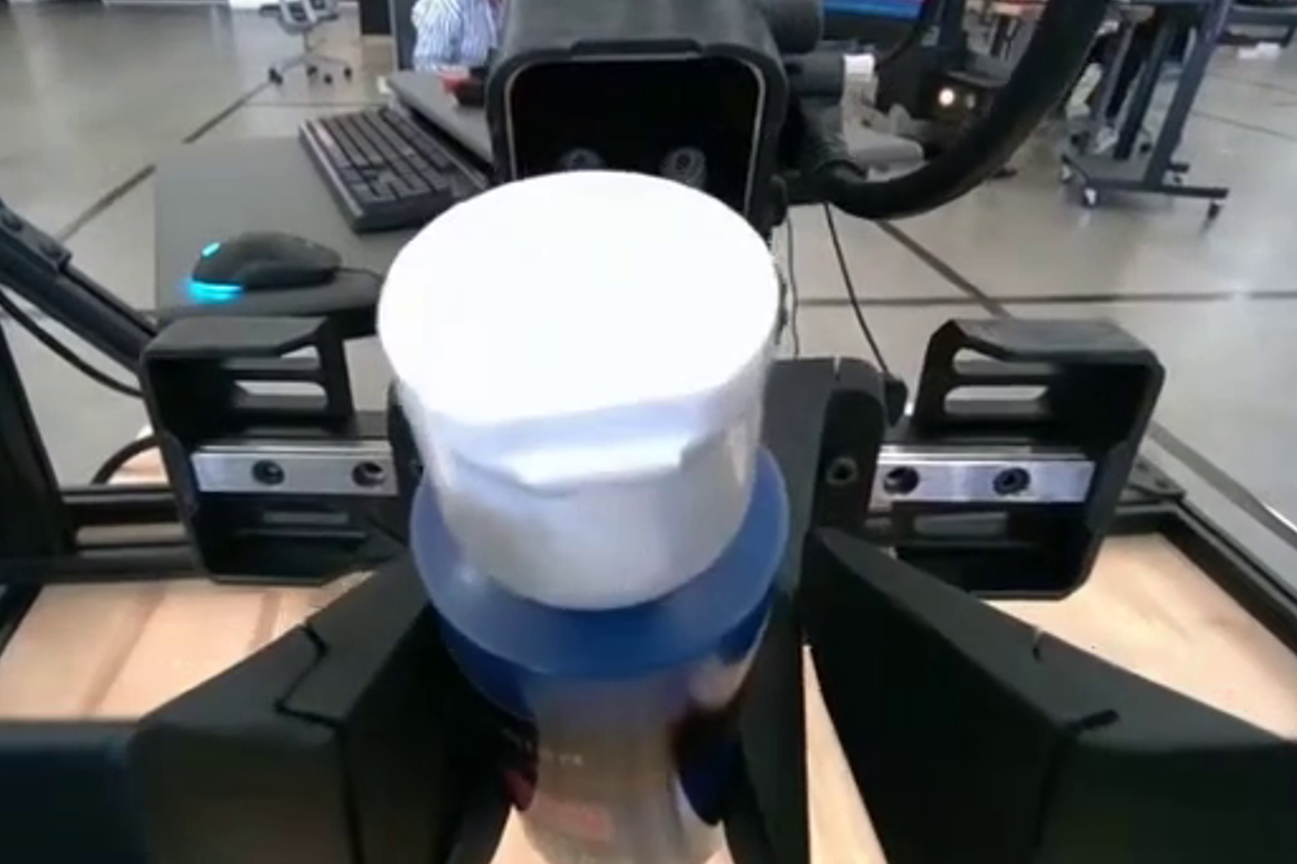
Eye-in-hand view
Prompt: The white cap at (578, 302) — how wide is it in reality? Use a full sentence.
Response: Width-wise, the white cap at (578, 302) comes in at 0.025 m.

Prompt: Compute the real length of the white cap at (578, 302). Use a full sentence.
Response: Lengthwise, the white cap at (578, 302) comes in at around 0.036 m.

